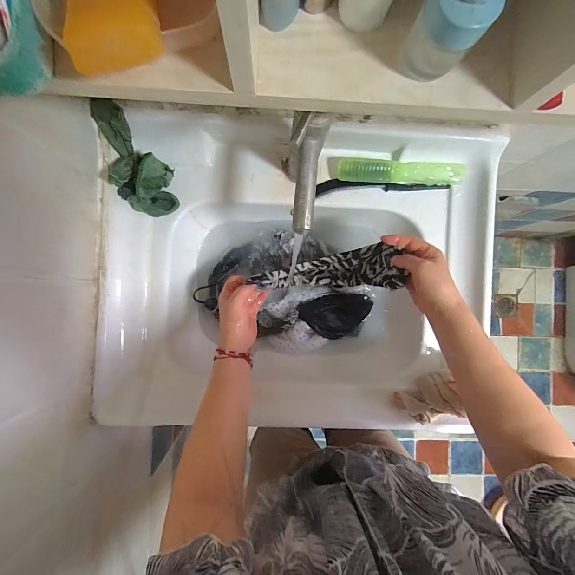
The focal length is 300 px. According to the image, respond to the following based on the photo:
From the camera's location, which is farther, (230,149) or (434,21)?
(230,149)

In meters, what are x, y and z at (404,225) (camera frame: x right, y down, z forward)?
(0.203, -0.107, 0.519)

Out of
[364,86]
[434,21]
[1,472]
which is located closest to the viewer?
[434,21]

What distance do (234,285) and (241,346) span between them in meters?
0.097

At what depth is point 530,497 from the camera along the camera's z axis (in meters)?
0.254

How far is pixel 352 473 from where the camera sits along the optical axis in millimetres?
423

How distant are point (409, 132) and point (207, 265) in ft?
1.303

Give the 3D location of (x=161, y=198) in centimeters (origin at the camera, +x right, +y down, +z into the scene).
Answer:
(-19.7, -13.9, 46.8)

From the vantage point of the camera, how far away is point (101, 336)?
450mm

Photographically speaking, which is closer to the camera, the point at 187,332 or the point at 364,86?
the point at 364,86

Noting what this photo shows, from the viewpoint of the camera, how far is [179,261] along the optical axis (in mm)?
515

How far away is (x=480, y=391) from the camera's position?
355mm

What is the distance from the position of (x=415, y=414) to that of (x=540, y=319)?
49.70 inches

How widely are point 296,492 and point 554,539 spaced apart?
0.986ft

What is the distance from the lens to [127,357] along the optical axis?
17.97 inches

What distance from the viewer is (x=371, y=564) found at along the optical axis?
0.231 m

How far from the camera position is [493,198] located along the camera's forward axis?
47.1 centimetres

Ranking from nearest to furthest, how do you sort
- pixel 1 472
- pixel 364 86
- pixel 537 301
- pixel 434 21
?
pixel 434 21, pixel 364 86, pixel 1 472, pixel 537 301

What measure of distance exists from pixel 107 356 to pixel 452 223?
58.5 centimetres

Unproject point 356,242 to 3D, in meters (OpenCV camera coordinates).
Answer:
(0.133, -0.087, 0.574)

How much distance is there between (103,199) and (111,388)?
0.922 feet

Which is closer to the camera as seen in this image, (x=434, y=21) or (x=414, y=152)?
(x=434, y=21)

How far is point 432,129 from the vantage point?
0.446 metres
